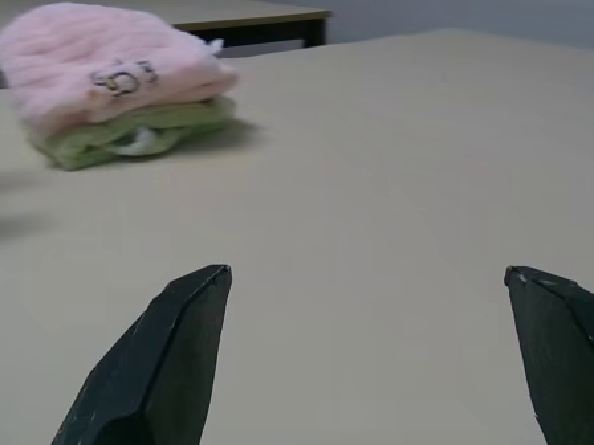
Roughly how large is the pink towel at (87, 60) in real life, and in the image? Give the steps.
Physical size ≈ 15.3 cm
Edge pixels: (6, 79), (194, 36)
Size in the image = √((194 - 6)² + (79 - 36)²) = 193 px
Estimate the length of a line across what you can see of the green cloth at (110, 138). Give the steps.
Physical size ≈ 16.7 cm
Edge pixels: (42, 151), (231, 116)
Size in the image = √((231 - 42)² + (151 - 116)²) = 192 px
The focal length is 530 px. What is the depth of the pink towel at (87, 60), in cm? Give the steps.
Distance = focal length · physical size / size in the image = 530 · 15.3 / 193 = 42.0 cm
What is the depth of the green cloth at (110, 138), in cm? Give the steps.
Distance = focal length · physical size / size in the image = 530 · 16.7 / 192 = 46.1 cm
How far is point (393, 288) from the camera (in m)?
0.27
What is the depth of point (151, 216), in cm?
34.2
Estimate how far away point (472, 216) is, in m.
0.35
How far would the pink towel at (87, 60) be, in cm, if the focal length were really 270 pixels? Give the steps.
Distance = focal length · physical size / size in the image = 270 · 15.3 / 193 = 21.4 cm
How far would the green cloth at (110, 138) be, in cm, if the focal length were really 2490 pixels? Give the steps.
Distance = focal length · physical size / size in the image = 2490 · 16.7 / 192 = 216.6 cm
